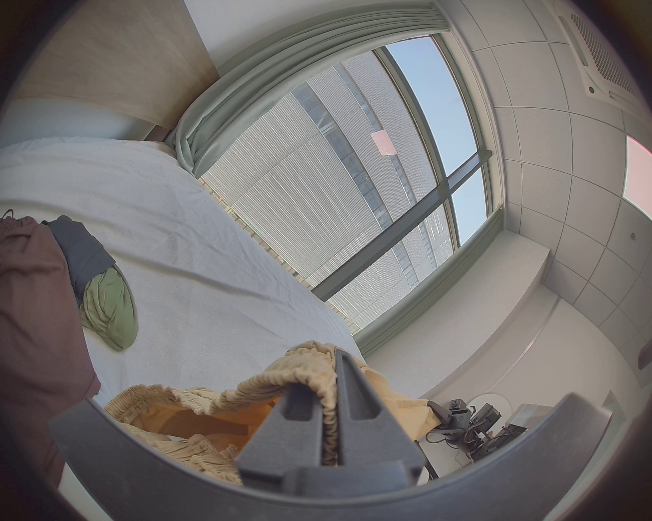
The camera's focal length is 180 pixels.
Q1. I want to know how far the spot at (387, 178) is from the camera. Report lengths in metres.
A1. around 1.35 metres

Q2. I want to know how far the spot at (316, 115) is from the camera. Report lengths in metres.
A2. around 0.98 metres

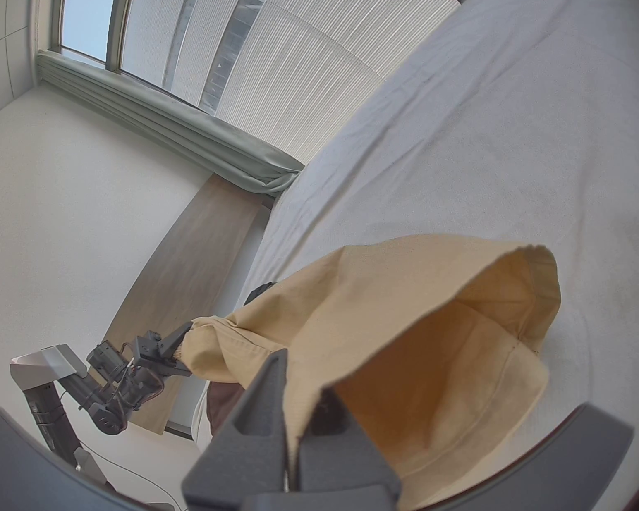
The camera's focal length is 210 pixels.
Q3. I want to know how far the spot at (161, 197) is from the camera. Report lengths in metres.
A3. around 1.02 metres

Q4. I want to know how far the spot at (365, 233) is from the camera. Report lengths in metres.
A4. around 0.41 metres

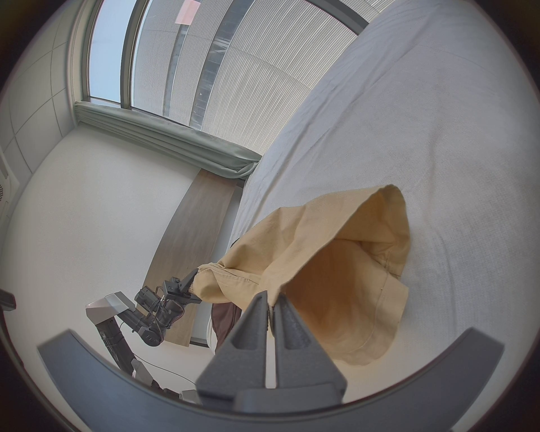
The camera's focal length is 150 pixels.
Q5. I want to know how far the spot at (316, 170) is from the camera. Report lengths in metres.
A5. around 0.36 metres

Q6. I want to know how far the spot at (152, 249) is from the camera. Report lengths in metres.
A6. around 0.85 metres

